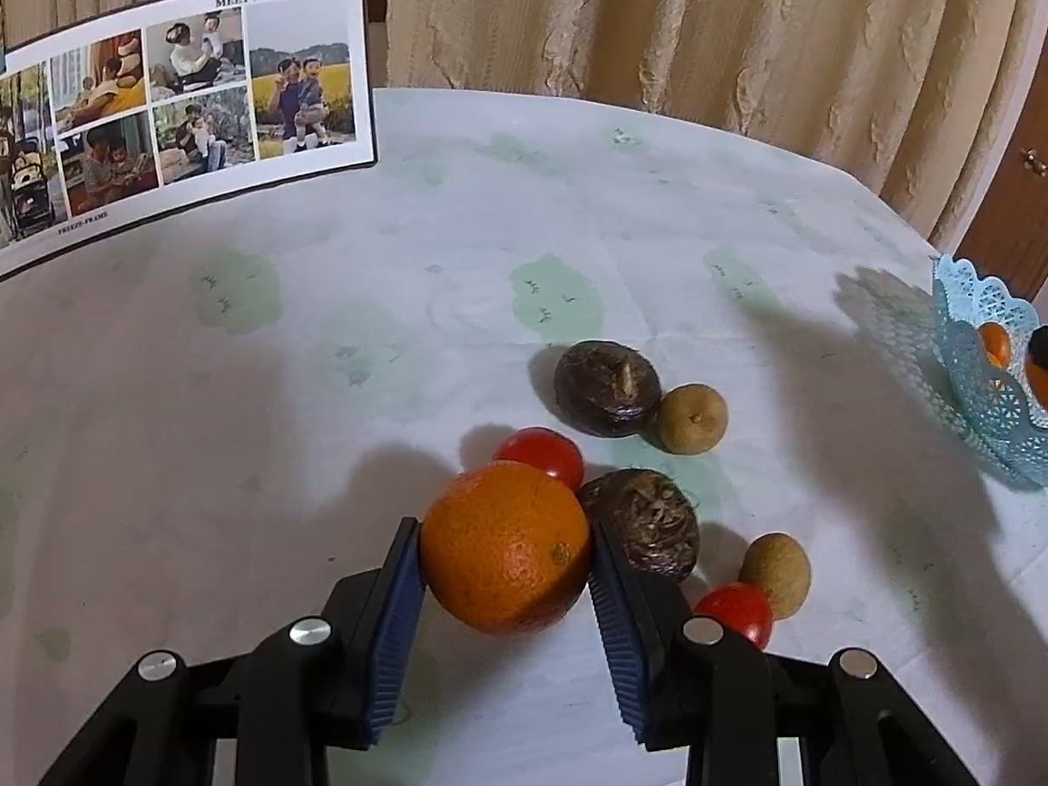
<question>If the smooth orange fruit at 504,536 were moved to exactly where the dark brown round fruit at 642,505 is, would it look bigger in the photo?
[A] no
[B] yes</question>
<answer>[A] no</answer>
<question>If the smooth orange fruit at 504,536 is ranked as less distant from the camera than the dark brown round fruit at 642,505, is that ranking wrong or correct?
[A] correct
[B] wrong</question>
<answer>[A] correct</answer>
